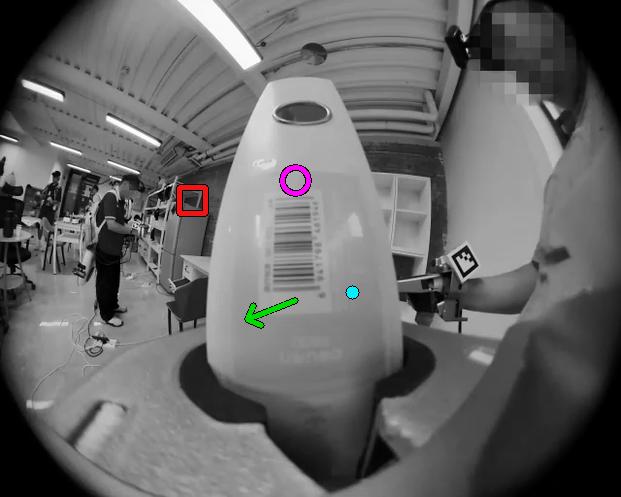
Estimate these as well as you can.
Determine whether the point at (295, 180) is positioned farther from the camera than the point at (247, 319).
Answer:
Yes
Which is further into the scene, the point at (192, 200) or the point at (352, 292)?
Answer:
The point at (192, 200)
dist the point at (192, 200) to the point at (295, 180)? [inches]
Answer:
Approximately 153.4 in
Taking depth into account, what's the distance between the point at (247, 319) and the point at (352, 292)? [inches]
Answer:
Approximately 1.7 in
